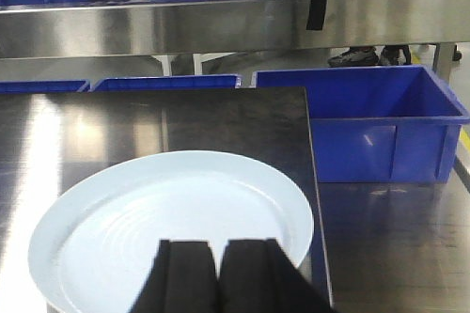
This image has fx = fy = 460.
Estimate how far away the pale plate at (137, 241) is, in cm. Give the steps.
True span ~ 18.1 cm
Edges: (34, 281), (292, 182)
Apparent span = sqrt((292 - 34)**2 + (281 - 182)**2) = 276 px
Distance from the camera = focal length * true span / apparent span = 460 * 18.1 / 276 = 30.2 cm
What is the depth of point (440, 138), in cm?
100.3
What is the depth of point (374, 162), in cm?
105.9
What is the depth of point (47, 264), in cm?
29.6
